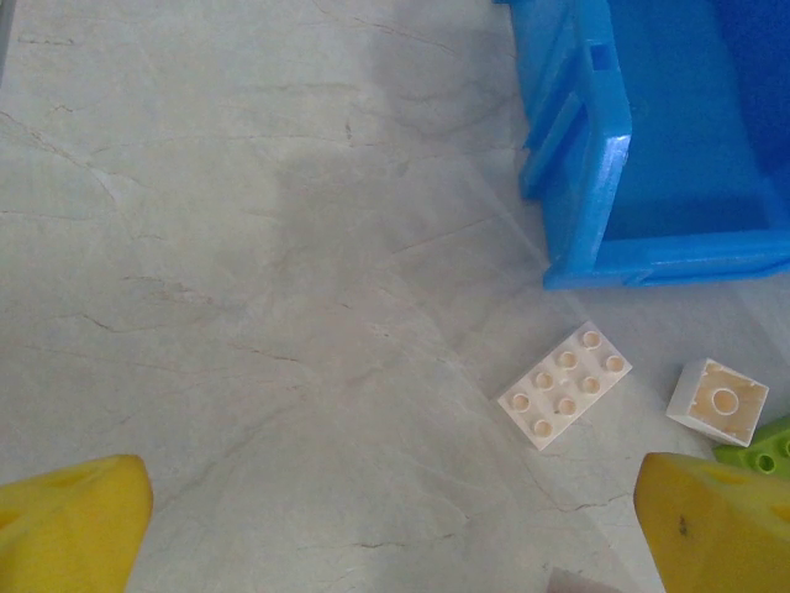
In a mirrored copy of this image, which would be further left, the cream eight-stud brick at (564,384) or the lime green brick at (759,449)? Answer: the lime green brick
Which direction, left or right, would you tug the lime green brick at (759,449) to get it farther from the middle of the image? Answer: right
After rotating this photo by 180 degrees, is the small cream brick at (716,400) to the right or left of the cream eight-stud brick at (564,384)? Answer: left
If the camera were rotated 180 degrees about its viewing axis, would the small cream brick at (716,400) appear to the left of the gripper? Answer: yes
